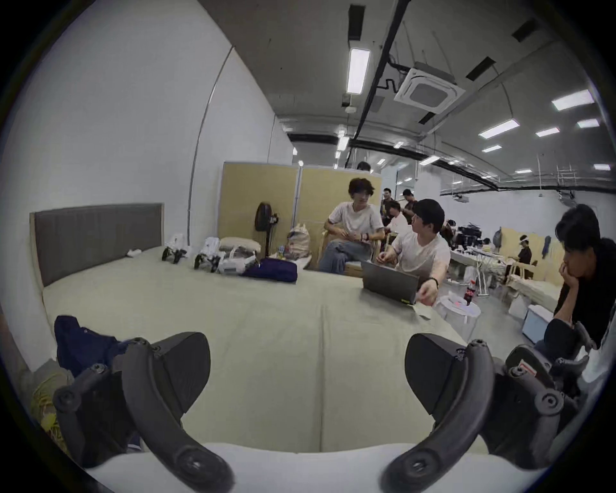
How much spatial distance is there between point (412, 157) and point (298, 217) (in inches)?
251.79

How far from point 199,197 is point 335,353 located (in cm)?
205.7

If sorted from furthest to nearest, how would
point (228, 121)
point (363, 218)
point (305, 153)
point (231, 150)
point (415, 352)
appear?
point (305, 153) → point (231, 150) → point (228, 121) → point (363, 218) → point (415, 352)

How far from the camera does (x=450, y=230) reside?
3.740 m

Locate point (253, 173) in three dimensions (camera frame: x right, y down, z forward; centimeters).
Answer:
(-66.8, -91.2, 208.3)

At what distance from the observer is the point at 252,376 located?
0.353m

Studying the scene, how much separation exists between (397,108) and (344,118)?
7.080ft

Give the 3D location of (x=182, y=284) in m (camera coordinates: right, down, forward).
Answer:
(-0.601, 0.180, 0.727)

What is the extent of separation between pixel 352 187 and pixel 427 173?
7331mm

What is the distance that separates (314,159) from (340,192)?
215.88 inches

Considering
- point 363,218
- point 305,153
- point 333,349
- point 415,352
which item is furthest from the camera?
point 305,153

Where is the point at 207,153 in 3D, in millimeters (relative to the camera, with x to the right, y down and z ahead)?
(-1169, -1100, 1743)

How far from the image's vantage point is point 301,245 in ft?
6.740

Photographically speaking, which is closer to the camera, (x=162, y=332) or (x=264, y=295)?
(x=162, y=332)

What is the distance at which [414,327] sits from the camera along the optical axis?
626 mm

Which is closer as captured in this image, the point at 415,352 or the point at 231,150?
the point at 415,352

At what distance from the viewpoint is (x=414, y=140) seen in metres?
5.765

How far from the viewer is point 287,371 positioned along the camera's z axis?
38.9cm

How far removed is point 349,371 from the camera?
0.403 meters

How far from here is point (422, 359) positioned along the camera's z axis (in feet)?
0.240

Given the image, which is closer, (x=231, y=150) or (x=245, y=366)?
(x=245, y=366)

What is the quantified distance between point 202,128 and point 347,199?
1.884 m

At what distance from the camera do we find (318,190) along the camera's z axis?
6.937 feet
